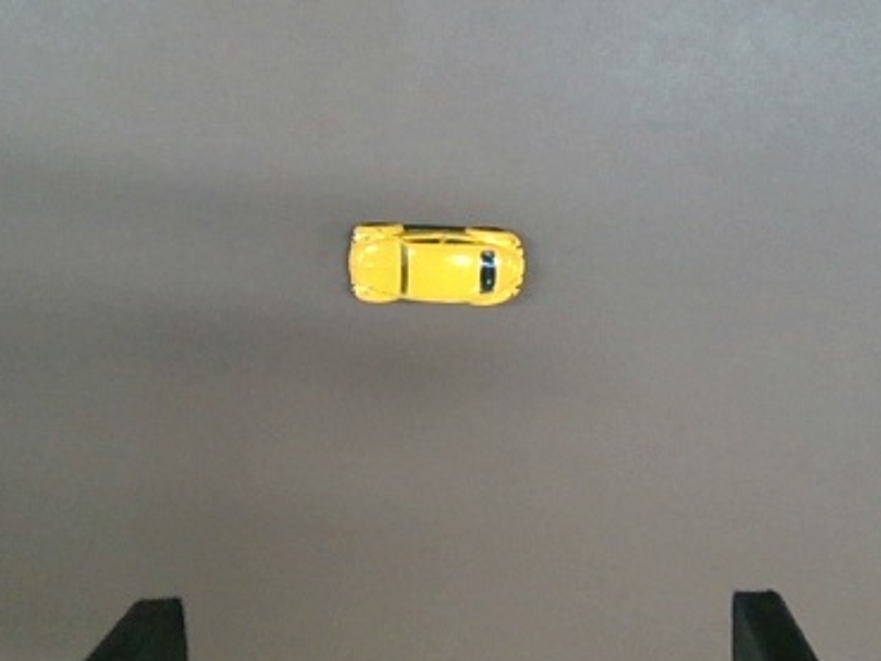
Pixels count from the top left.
Tell me the actual length of the yellow beetle car. Use millimetres.
102
Tell me if the yellow beetle car would slide into a 80 mm opening without touching the sides.
yes
What depth does the camera see the yellow beetle car at? Use millimetres.
534
